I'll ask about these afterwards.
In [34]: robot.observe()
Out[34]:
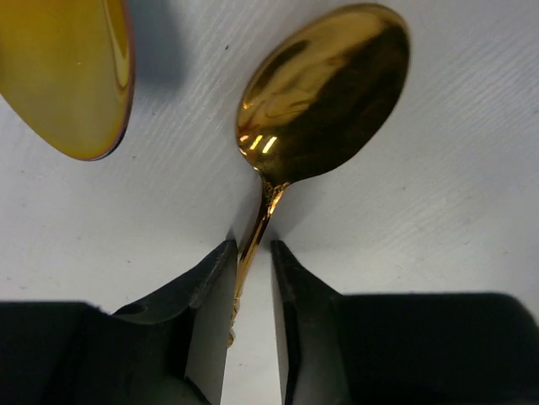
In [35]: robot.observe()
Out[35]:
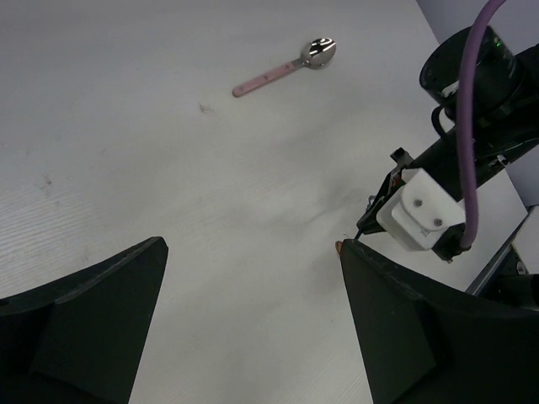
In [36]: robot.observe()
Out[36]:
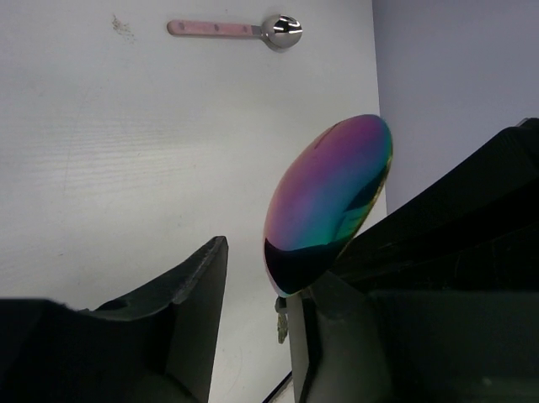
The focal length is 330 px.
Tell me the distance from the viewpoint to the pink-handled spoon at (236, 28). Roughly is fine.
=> 37 cm.
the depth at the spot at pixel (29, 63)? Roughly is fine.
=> 22 cm.
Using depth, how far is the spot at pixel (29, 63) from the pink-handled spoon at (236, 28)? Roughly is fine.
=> 22 cm.
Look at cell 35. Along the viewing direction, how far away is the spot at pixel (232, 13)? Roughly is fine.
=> 47 cm.
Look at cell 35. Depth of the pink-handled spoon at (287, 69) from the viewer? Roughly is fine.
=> 49 cm.
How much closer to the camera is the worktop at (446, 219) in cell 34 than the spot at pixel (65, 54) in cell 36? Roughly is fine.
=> 10 cm.
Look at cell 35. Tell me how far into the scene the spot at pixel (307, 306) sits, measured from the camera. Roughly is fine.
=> 41 cm.
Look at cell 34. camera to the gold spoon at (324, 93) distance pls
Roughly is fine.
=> 9 cm.
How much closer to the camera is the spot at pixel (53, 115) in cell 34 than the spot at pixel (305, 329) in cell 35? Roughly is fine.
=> 33 cm.
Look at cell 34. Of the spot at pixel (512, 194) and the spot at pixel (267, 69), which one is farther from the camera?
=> The spot at pixel (512, 194).
